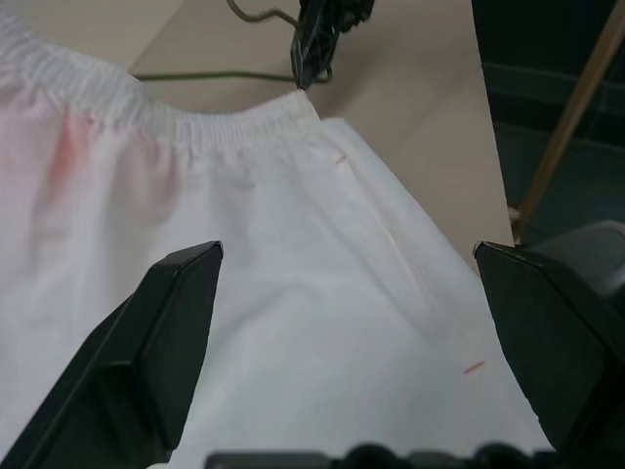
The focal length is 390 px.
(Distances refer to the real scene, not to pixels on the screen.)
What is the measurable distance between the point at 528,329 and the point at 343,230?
170mm

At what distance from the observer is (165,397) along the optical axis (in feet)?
0.217

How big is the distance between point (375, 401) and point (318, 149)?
0.186 m

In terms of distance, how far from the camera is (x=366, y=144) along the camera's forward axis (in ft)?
0.942

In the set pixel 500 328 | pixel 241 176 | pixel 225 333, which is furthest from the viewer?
pixel 241 176

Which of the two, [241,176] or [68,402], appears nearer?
[68,402]

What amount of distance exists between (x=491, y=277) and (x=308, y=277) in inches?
5.56

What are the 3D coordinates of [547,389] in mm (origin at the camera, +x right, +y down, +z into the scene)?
(46, 30, 74)

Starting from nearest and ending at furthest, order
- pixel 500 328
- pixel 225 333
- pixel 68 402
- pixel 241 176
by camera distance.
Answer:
1. pixel 68 402
2. pixel 500 328
3. pixel 225 333
4. pixel 241 176

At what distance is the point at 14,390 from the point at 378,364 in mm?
189

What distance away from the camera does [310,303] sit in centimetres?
21.8

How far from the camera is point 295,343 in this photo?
204 millimetres

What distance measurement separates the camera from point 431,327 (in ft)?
0.661

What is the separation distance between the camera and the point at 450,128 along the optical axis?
0.309 m

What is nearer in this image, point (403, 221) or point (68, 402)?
point (68, 402)

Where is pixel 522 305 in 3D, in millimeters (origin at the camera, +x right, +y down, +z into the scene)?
(46, 15, 83)

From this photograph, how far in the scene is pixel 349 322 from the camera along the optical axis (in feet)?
0.685

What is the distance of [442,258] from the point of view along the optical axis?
0.724 ft

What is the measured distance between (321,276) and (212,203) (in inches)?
3.74

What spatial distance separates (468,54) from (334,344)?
0.326 meters

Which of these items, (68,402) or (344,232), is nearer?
(68,402)

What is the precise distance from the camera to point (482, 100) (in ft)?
1.075

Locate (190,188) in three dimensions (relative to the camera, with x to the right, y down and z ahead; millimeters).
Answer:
(-86, -34, 273)
